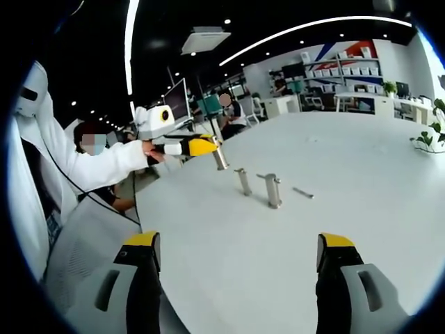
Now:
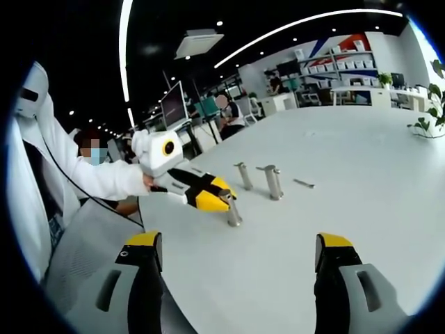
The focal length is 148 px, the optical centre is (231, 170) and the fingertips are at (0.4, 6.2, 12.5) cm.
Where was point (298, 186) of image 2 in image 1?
[297, 195]
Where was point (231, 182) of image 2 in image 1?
[230, 187]
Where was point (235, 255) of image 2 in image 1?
[232, 259]
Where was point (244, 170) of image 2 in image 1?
[244, 176]
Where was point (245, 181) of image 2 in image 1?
[245, 186]
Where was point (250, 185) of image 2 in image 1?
[249, 191]
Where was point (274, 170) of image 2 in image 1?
[275, 179]
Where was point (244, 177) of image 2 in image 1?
[243, 183]
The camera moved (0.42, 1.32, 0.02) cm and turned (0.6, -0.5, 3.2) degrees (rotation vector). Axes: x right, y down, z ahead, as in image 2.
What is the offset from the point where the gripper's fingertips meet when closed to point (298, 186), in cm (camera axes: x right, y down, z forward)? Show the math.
Match in image 1: (297, 195)
Lens distortion: small
Corrected for the turn = (297, 195) rotated by (-0.6, 0.5, -3.2) degrees = (300, 193)
Parallax in y = 193 − 186 = 7 px, too small to triangulate
Estimated depth ≈ 27.0 cm
Right of the camera ≈ 13.2 cm
Down from the camera ≈ 3.3 cm
Offset = (right, down, depth) − fingertips = (13.2, 3.3, 27.0) − (0.4, 6.2, 12.5) = (12.8, -2.9, 14.5) cm
Would the fingertips close on that exact spot? no
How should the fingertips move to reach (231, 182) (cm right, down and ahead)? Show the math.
Match in image 1: (230, 187)
Lens distortion: small
Corrected for the turn = (230, 187) rotated by (-0.6, 0.5, -3.2) degrees = (232, 189)
Parallax in y = 189 − 182 = 7 px, too small to triangulate
Estimated depth ≈ 37.8 cm
Right of the camera ≈ -0.1 cm
Down from the camera ≈ 3.2 cm
Offset = (right, down, depth) − fingertips = (-0.1, 3.2, 37.8) − (0.4, 6.2, 12.5) = (-0.5, -3.0, 25.3) cm
Would the fingertips close on that exact spot? no
